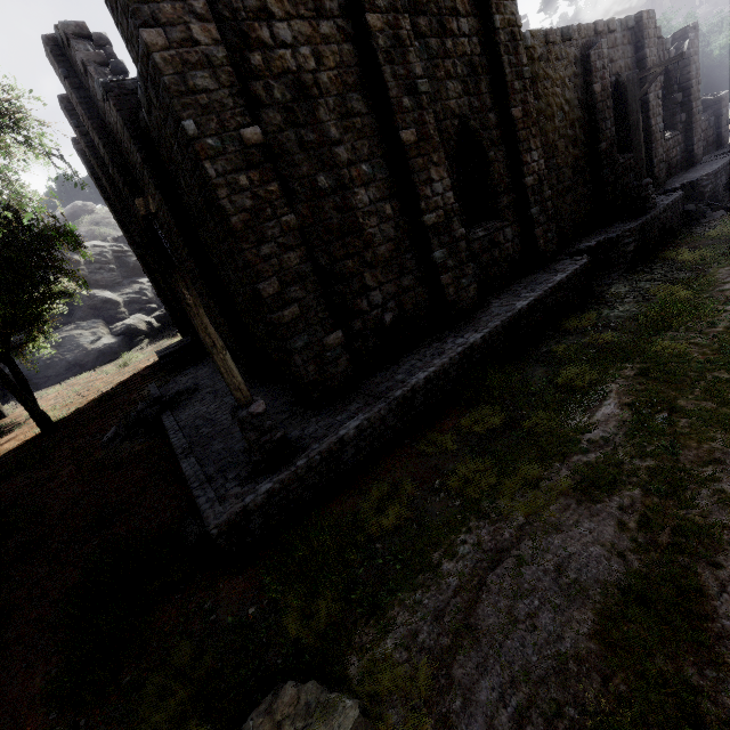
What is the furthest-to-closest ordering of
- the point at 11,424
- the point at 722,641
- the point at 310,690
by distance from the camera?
the point at 11,424, the point at 310,690, the point at 722,641

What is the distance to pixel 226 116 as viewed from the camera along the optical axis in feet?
22.0

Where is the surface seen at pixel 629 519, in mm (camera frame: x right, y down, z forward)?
(3196, 1871, 4418)

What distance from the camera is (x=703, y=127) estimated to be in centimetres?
2048

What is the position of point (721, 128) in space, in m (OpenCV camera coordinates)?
(20.86, -13.85, 21.36)

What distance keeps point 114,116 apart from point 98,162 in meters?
8.86

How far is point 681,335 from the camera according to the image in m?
7.72

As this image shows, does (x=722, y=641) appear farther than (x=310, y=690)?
No

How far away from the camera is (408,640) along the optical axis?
156 inches

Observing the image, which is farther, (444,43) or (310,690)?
(444,43)

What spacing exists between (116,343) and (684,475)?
1300 inches

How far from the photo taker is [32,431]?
16609mm

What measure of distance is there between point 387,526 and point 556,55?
52.3 feet

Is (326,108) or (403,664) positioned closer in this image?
(403,664)

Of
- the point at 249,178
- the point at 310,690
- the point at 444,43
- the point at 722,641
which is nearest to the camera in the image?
the point at 722,641

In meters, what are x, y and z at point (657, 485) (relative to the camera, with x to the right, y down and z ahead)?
(3.76, 1.55, 4.69)

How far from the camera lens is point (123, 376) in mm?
21219

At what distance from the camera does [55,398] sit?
847 inches

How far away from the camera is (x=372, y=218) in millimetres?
9023

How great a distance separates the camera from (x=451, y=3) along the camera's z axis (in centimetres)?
967

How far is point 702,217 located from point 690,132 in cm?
771

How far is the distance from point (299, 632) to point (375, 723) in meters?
1.50

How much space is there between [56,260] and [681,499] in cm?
2069
